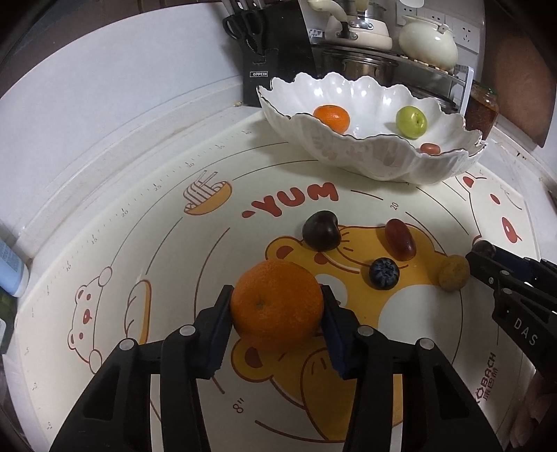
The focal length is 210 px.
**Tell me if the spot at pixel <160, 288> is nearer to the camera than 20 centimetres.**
Yes

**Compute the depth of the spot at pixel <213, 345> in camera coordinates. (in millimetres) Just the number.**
74

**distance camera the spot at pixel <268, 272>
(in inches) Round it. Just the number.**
4

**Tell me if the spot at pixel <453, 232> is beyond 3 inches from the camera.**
Yes

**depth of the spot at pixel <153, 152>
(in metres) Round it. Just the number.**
0.28

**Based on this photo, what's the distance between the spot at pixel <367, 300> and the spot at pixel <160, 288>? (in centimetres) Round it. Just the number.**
15

